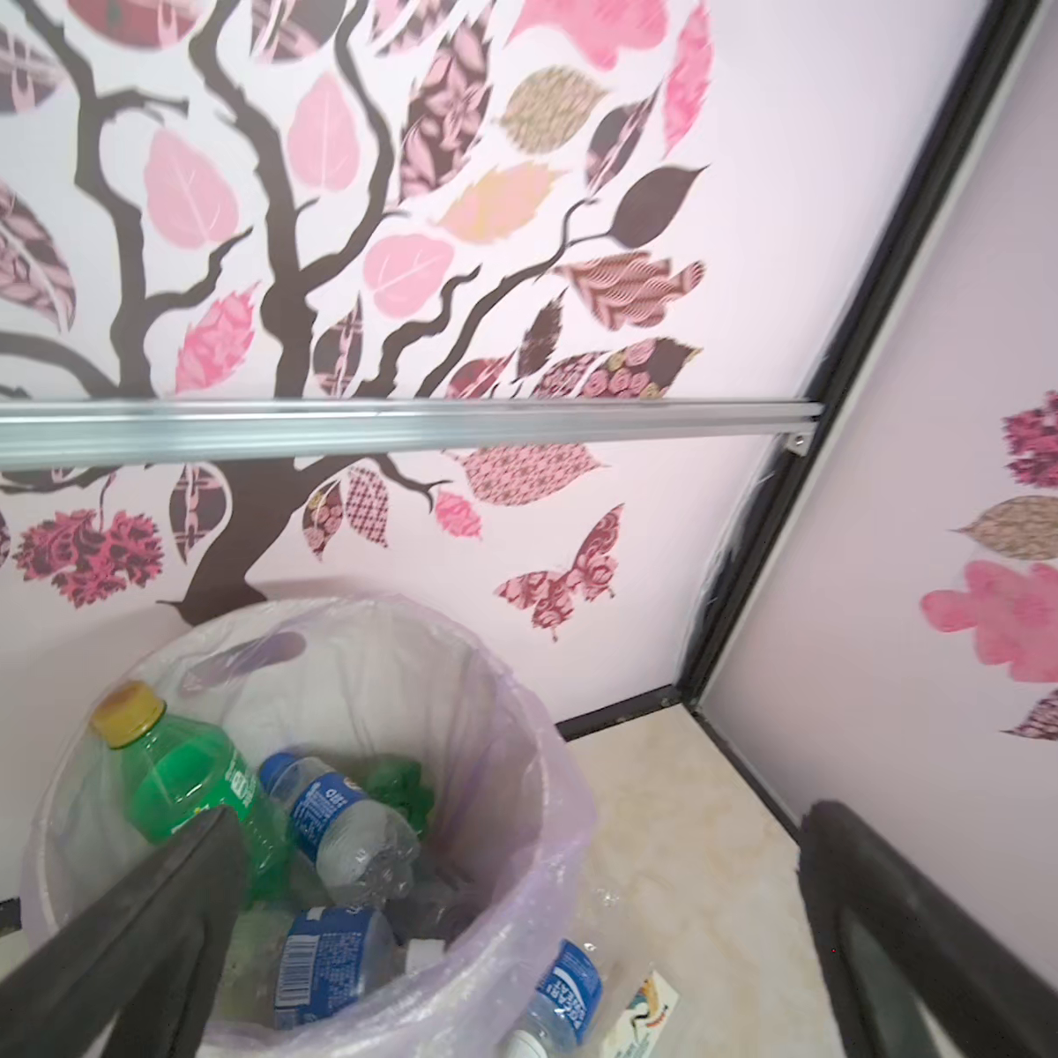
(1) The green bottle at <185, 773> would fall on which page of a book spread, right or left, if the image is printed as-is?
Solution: Left.
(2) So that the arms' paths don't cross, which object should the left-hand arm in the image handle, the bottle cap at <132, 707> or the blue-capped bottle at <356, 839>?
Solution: The bottle cap.
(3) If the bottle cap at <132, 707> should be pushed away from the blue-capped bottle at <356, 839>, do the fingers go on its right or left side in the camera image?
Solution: Right.
